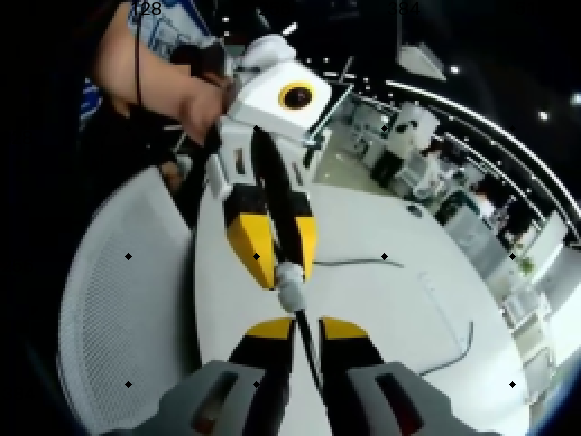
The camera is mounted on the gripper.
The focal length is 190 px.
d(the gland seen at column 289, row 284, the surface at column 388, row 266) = 444 mm
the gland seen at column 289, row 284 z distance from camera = 119 mm
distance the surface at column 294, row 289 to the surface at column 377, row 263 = 417 mm
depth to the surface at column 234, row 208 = 124 mm
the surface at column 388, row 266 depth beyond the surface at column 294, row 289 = 362 mm
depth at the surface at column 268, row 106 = 126 mm
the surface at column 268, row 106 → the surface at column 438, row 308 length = 607 mm
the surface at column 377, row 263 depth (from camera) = 473 mm
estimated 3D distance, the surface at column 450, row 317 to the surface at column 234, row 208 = 636 mm
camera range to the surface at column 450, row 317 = 395 mm
